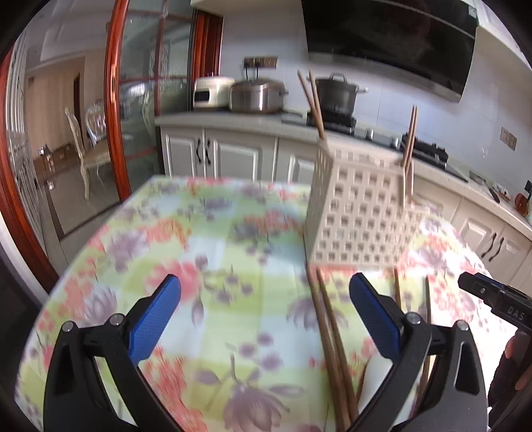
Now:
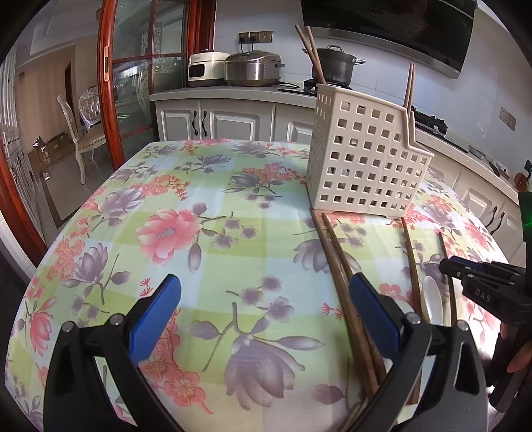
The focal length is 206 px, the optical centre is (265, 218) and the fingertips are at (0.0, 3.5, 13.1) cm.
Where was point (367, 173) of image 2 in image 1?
[362, 232]
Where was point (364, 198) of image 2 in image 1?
[358, 255]
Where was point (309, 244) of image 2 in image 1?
[302, 302]
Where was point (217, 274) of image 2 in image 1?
[218, 329]
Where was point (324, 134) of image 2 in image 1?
[322, 196]
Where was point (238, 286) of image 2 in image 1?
[236, 339]
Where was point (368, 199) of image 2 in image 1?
[362, 256]
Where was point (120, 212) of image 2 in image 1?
[126, 258]
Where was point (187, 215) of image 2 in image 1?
[190, 267]
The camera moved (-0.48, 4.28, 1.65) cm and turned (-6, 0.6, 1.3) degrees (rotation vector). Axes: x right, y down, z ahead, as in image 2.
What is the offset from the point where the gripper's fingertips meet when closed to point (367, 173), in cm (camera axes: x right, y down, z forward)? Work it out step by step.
Same point in image 1: (362, 232)
Lens distortion: too large to triangulate
Depth by eye: about 20.7 cm
Right of the camera: about 11.6 cm
Down from the camera: about -5.1 cm
Offset = (right, down, depth) - fingertips = (11.6, -5.1, 20.7) - (0.0, 3.5, 13.1) = (11.6, -8.6, 7.6) cm
Would the fingertips close on that exact spot? no
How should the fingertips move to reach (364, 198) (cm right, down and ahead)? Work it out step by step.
Same point in image 1: (358, 255)
Lens distortion: too large to triangulate
Depth by eye: about 23.0 cm
Right of the camera: about 12.2 cm
Down from the camera: about -2.5 cm
Offset = (right, down, depth) - fingertips = (12.2, -2.5, 23.0) - (0.0, 3.5, 13.1) = (12.2, -6.0, 9.9) cm
Would the fingertips close on that exact spot? no
